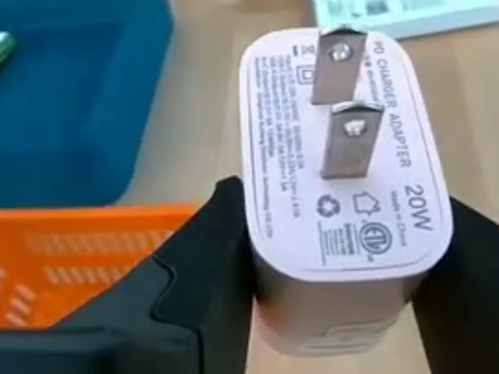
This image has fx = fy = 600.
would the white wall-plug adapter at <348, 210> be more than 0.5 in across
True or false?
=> true
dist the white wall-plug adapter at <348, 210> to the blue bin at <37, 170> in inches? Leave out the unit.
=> 10.2
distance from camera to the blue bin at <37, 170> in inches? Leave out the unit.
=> 12.0
